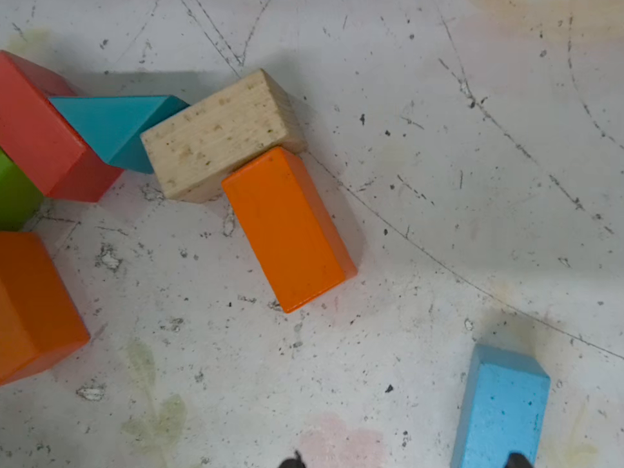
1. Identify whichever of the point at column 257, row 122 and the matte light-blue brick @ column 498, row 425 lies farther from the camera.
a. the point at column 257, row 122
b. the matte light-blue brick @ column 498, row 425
a
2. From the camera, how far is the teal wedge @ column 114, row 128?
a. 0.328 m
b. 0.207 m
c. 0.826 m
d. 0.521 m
b
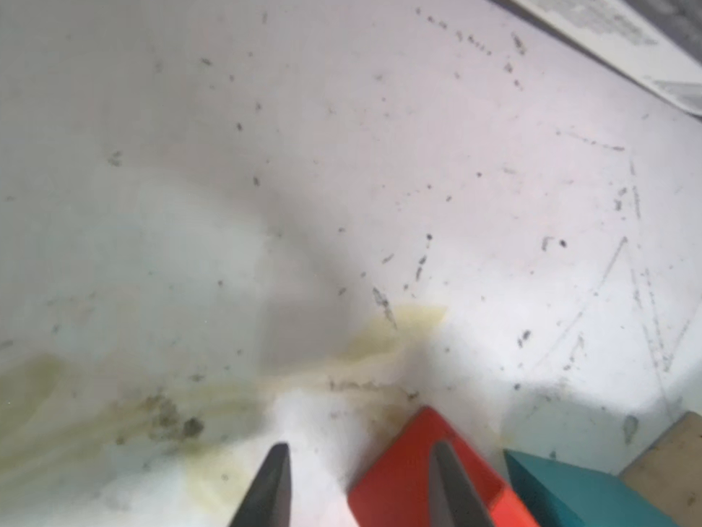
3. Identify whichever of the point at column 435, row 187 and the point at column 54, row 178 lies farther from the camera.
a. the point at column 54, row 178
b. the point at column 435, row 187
b
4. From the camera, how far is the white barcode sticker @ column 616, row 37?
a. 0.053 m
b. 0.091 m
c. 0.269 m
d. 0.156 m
b
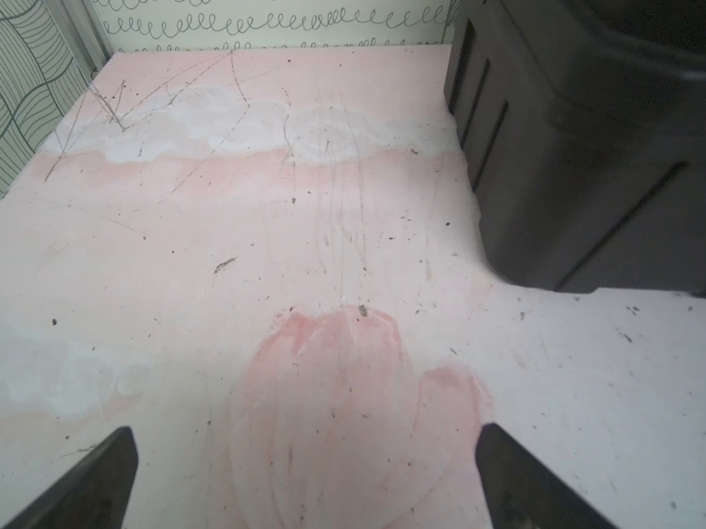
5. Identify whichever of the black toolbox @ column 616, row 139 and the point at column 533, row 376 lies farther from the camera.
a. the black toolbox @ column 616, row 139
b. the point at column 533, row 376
b
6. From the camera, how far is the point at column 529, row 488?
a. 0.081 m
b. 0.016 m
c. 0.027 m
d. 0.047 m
a
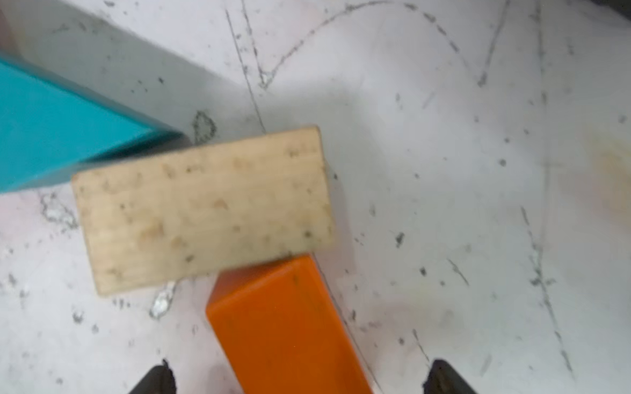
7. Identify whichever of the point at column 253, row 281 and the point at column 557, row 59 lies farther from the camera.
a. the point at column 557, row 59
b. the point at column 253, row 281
a
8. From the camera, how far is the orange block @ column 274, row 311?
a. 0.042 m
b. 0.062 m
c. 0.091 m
c
